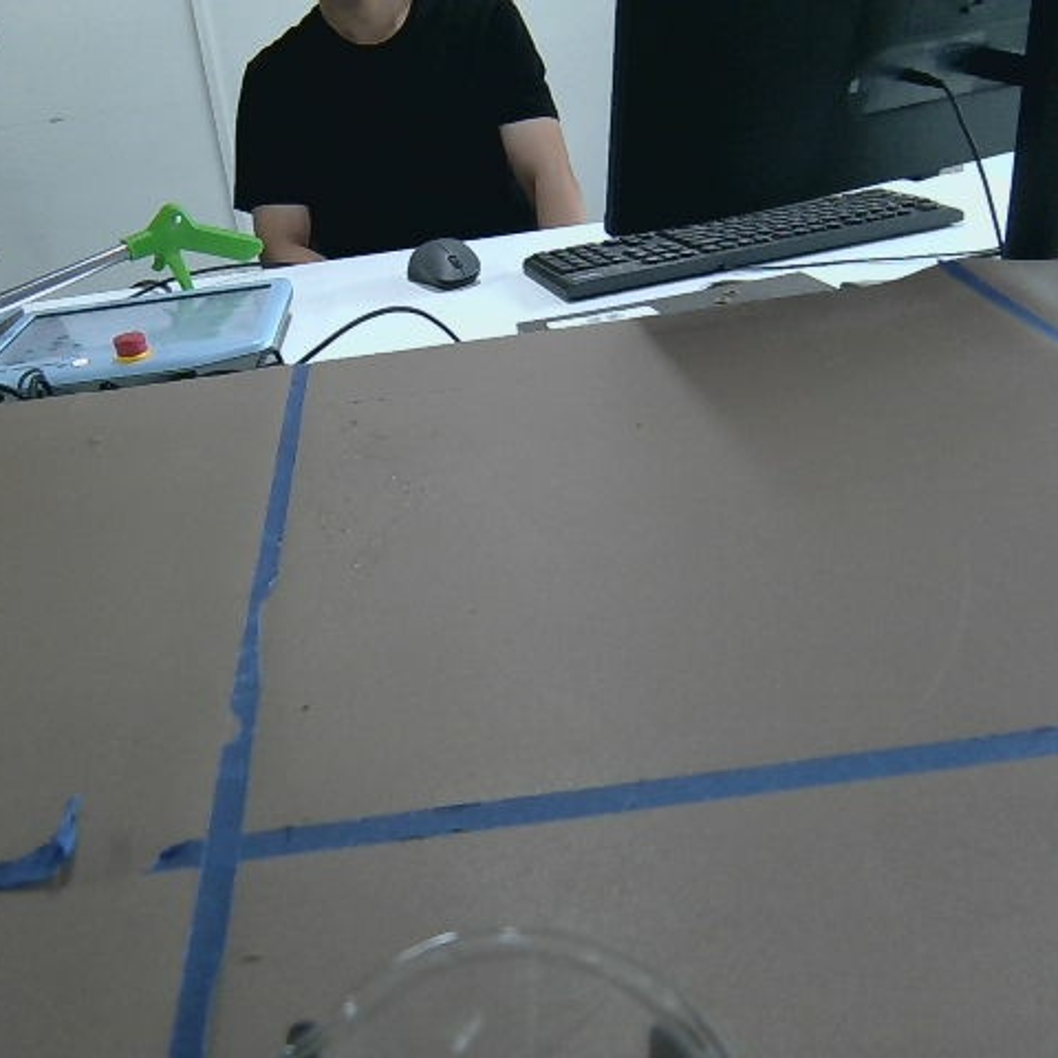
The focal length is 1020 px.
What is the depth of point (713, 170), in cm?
66.8
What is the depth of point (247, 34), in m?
2.270
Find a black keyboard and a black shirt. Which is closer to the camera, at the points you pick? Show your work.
Black keyboard: at (834, 221), depth ~ 108.5 cm
Black shirt: at (378, 137), depth ~ 150.3 cm
Comparison: 108.5 < 150.3
Answer: black keyboard
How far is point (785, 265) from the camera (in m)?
1.026
